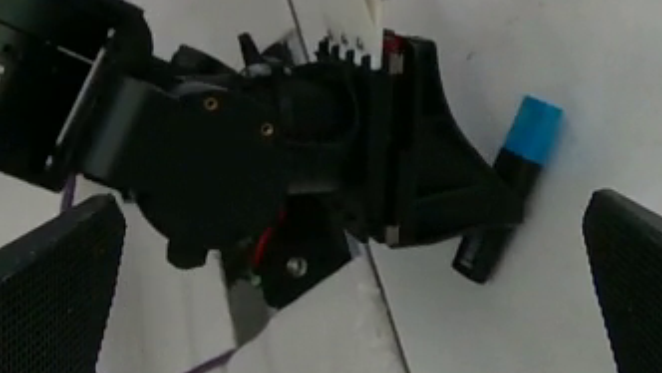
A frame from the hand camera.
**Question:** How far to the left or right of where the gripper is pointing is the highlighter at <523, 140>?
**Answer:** 3.4 in right

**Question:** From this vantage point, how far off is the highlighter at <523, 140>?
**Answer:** 16.5 in

